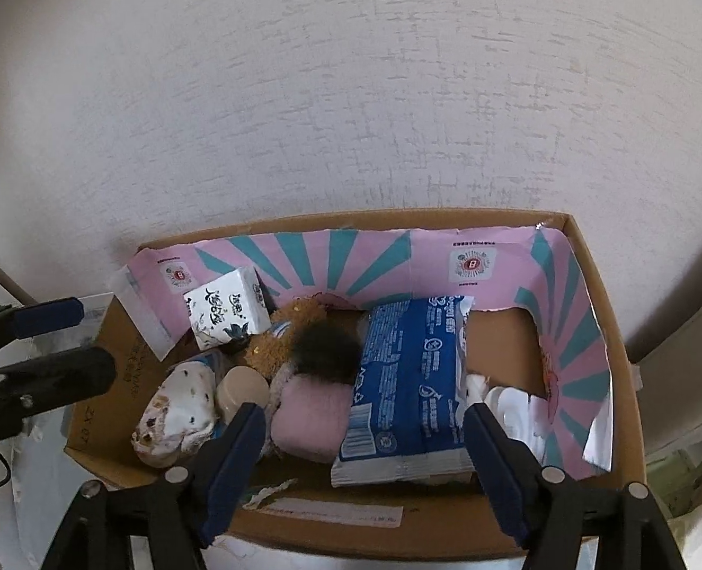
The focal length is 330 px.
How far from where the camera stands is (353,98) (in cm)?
15.1

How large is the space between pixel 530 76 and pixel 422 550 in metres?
0.216

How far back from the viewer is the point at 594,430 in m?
0.102

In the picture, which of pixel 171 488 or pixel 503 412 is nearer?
pixel 171 488

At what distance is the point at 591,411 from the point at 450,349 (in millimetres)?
84

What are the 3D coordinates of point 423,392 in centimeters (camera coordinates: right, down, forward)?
(3.6, 5.4, 15.4)

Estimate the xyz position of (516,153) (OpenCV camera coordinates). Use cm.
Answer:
(9.4, -7.9, 16.1)

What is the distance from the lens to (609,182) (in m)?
0.157

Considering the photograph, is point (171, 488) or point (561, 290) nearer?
point (171, 488)

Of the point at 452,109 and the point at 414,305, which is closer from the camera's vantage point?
the point at 452,109

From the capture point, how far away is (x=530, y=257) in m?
0.179

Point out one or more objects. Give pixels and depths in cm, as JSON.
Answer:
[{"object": "cardboard box", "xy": [621, 386], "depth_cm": 9.7}, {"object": "blue wipes pack", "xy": [409, 381], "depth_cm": 16.2}, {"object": "pink plush", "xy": [309, 418], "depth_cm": 17.5}, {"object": "black fuzzy ball", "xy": [325, 355], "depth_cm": 19.8}, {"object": "white tissue pack", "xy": [227, 312], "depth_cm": 20.5}, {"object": "white spotted soft toy", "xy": [179, 413], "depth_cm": 15.7}]

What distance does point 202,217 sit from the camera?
22.2cm

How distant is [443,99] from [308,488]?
0.740 feet

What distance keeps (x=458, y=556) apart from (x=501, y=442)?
0.157 ft

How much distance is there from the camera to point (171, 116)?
0.159 m

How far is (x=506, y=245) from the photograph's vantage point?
0.578ft

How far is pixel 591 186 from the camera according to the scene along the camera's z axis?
0.538 ft
